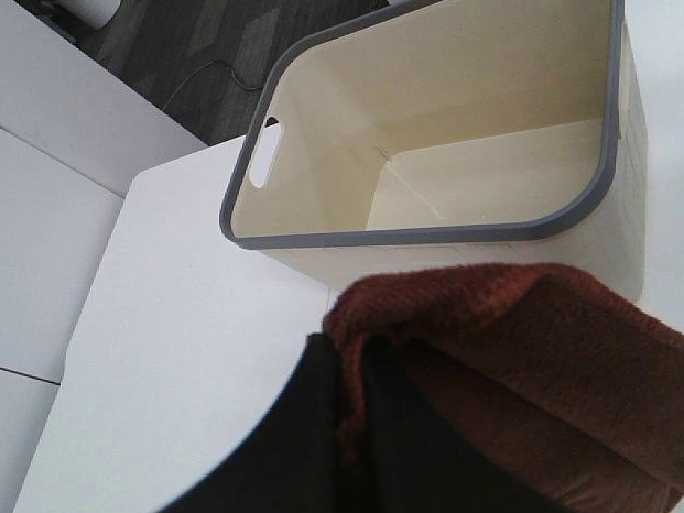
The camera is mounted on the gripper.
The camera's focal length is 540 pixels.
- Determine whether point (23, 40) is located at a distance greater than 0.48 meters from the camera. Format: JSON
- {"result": true}
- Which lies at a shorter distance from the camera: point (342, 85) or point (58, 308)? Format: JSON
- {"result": "point (342, 85)"}
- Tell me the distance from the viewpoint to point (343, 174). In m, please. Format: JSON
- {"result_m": 0.673}
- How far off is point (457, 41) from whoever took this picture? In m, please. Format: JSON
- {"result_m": 0.525}
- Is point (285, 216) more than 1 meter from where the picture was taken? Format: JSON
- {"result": false}
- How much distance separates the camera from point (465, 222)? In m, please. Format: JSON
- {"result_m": 0.616}
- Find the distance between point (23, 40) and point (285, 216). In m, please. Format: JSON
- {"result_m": 0.837}
